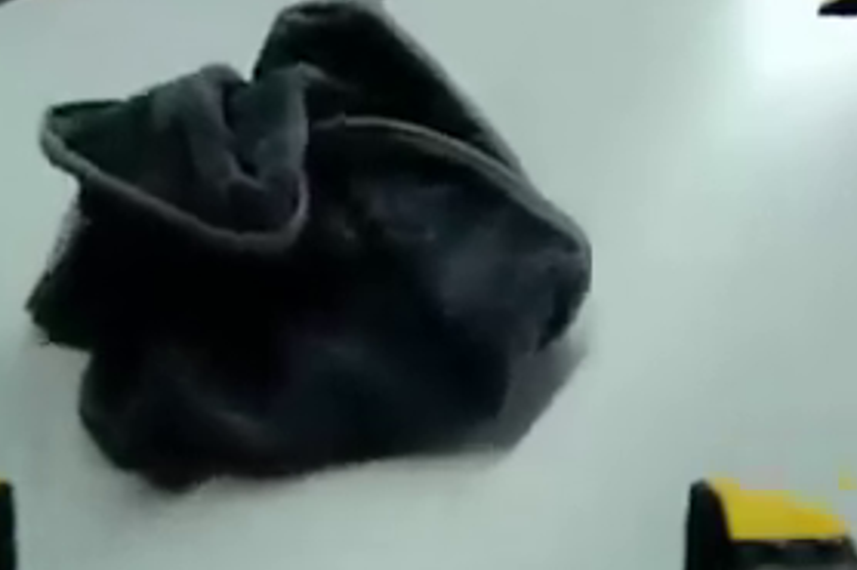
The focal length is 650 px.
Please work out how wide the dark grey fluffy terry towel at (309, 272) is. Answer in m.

0.205

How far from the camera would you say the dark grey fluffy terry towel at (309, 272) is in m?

0.259

